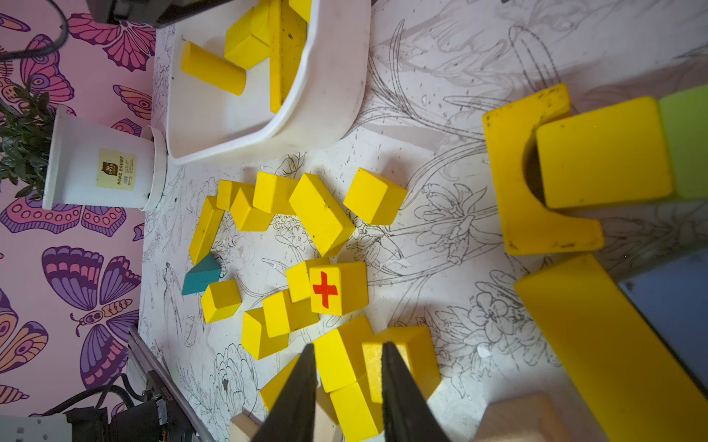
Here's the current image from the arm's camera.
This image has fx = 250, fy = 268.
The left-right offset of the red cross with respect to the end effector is 1.3 centimeters to the left.
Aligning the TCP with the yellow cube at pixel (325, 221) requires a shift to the left.
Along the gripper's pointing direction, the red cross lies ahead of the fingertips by 6.1 centimeters.
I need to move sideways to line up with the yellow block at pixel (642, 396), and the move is 10.1 centimeters to the right.
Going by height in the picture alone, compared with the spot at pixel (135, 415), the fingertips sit higher.
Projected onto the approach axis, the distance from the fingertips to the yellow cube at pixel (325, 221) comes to 10.2 centimeters.
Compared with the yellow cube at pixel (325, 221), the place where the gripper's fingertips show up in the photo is lower.
